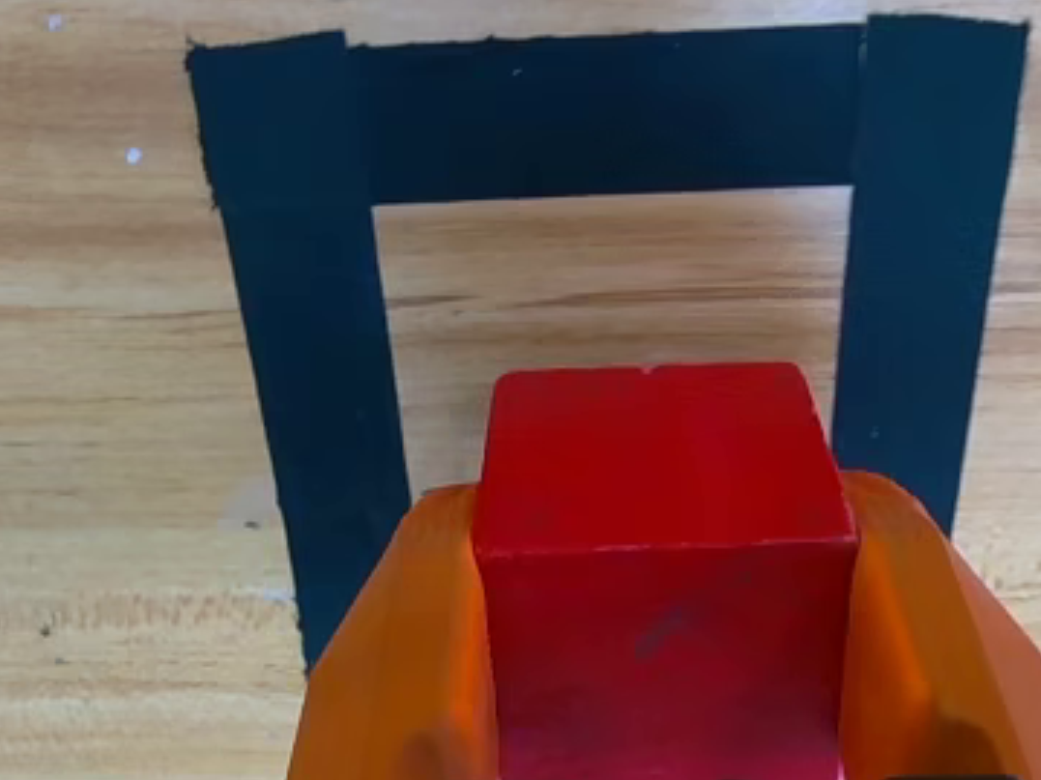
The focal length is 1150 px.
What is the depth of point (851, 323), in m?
0.156
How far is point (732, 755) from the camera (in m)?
0.129
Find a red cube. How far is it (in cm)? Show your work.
Location: (662, 520)
Opposite edges: (487, 594), (849, 582)
Span in the image = sqrt((849 - 487)^2 + (594 - 582)^2) = 362 px
Real span: about 3.7 cm
Depth = focal length * real span / span in the image = 1150 * 3.7 / 362 = 11.8 cm
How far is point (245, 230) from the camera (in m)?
0.150
